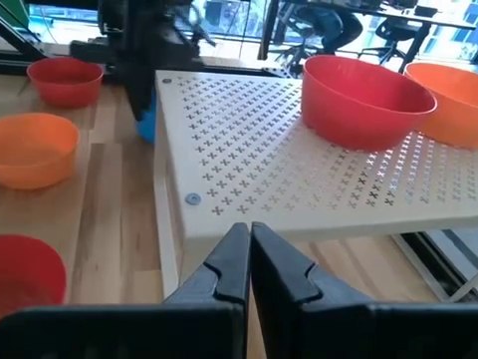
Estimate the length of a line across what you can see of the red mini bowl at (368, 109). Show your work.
Real size ≈ 9.6 cm
Edge pixels: (301, 90), (420, 122)
Apparent size = √((420 − 301)² + (122 − 90)²) = 123 px
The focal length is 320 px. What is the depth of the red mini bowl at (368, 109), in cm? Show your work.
Distance = focal length × real size / apparent size = 320 × 9.6 / 123 = 25.0 cm
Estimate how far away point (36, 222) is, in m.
0.35
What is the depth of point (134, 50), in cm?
39.7
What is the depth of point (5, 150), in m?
0.41
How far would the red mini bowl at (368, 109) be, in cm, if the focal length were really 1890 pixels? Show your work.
Distance = focal length × real size / apparent size = 1890 × 9.6 / 123 = 147.5 cm
